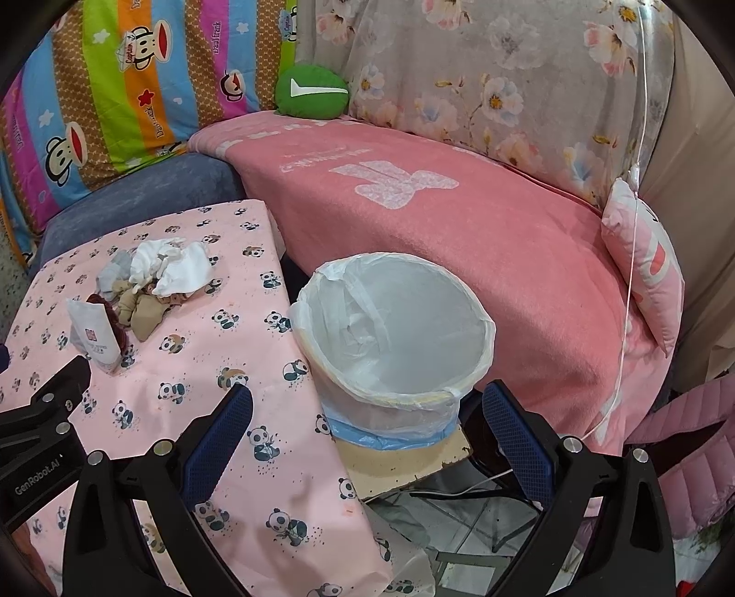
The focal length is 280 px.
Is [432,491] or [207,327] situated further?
[432,491]

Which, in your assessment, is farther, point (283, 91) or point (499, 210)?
point (283, 91)

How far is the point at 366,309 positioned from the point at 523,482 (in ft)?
1.32

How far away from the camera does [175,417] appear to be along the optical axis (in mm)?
227

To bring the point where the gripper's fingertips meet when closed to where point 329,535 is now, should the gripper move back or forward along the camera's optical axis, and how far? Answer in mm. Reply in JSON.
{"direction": "forward", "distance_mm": 50}

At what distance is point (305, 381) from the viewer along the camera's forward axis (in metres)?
0.28

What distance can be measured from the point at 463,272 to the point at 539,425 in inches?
13.71

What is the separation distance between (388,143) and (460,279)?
632 mm

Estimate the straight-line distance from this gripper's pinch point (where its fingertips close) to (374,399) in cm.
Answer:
13.8

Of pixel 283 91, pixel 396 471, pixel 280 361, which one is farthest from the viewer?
pixel 283 91

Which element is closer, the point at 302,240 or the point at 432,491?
the point at 302,240

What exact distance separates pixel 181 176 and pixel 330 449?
35.08 inches

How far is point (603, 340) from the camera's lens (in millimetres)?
328

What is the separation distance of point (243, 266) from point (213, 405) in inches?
8.73

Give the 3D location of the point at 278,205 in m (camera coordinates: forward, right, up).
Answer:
(0.631, -0.218, 0.249)

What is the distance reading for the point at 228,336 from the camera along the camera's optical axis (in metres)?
0.31

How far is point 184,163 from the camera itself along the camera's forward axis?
76.5 cm

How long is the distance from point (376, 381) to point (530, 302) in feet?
0.99

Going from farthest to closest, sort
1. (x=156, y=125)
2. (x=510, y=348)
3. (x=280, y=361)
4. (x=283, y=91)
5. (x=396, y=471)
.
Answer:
(x=283, y=91), (x=156, y=125), (x=396, y=471), (x=510, y=348), (x=280, y=361)

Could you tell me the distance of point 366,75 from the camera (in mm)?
905

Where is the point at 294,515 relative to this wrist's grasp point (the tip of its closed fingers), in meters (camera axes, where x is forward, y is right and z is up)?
(0.058, -0.064, -0.136)

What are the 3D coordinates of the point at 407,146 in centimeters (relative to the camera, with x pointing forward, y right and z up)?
(80.9, 12.5, 52.5)

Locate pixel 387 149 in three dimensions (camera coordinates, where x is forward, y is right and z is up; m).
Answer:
(0.757, 0.055, 0.480)

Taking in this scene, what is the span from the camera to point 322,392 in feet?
0.98

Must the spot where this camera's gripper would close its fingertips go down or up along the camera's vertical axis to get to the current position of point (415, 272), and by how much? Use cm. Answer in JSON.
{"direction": "up", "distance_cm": 9.4}

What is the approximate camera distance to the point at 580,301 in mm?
378

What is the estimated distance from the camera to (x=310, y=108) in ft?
3.37
